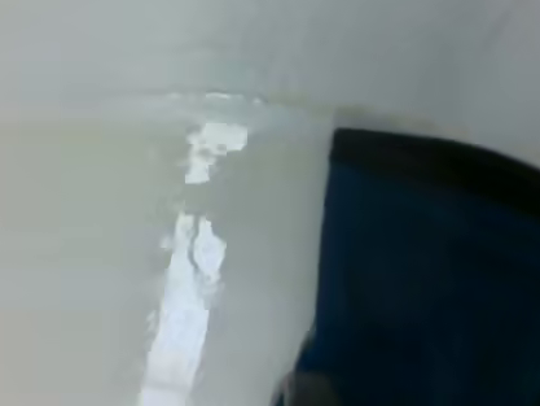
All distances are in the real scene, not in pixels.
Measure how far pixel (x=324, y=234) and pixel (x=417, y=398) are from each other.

7.0 cm

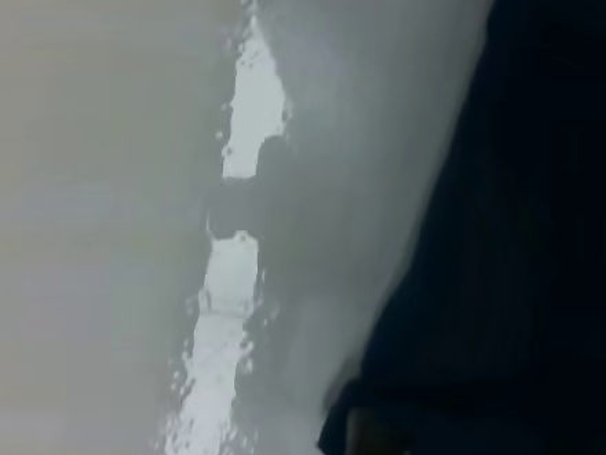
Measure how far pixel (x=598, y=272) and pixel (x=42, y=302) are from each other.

12.0 cm

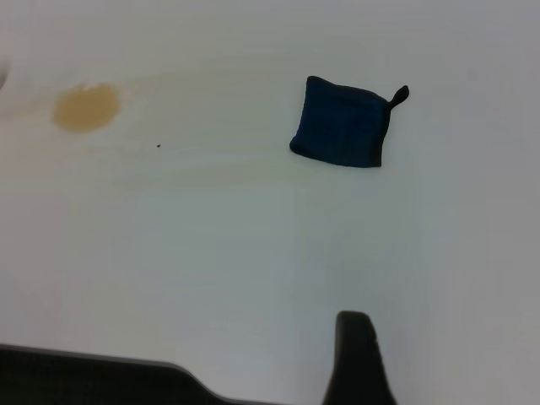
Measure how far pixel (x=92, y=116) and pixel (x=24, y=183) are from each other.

11.6 cm

